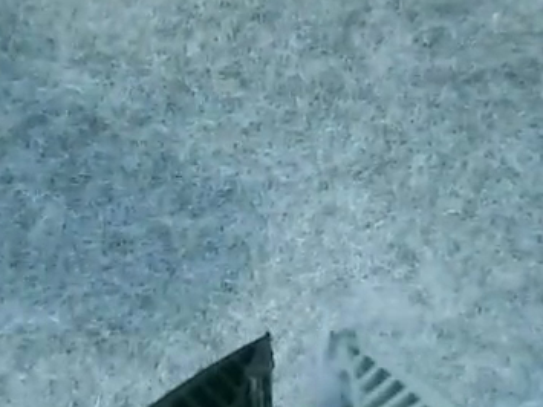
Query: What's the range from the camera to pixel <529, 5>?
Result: 6.1 in
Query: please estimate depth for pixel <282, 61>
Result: 6.4 in
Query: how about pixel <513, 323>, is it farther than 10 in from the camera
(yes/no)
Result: no
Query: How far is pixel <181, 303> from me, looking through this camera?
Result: 6.4 in
